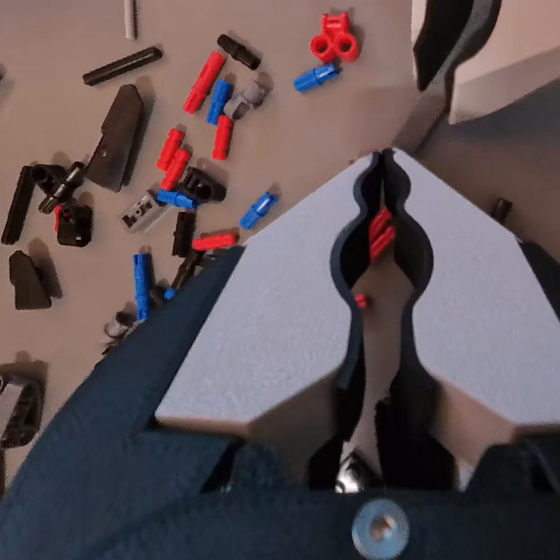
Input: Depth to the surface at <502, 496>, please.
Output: 52 mm
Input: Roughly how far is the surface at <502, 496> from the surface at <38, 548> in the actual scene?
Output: 51 mm
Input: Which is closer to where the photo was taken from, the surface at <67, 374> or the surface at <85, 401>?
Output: The surface at <85, 401>
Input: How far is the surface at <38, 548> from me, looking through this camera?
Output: 64 mm
